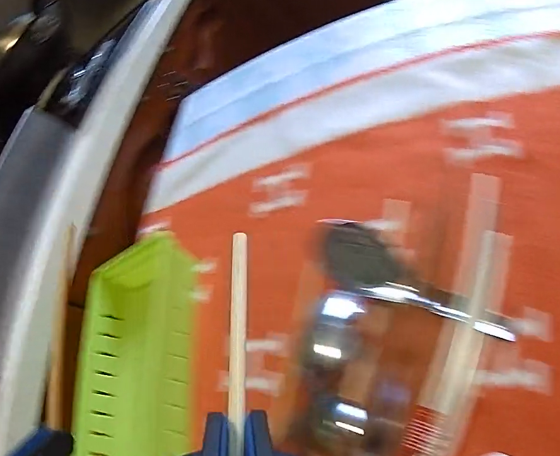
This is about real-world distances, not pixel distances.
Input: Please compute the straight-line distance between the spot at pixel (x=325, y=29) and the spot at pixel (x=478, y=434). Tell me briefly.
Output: approx 44.6 cm
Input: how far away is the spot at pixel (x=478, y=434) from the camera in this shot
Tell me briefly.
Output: Depth: 16.0 cm.
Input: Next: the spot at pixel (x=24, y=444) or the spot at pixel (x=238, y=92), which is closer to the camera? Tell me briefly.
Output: The spot at pixel (x=24, y=444) is closer to the camera.
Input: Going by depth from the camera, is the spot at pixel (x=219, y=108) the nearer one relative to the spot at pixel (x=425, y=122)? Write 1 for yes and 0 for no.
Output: 0
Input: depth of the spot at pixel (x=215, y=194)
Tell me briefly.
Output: That's 38.5 cm.
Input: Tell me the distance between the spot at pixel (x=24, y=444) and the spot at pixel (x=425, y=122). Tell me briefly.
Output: Looks like 33.8 cm.
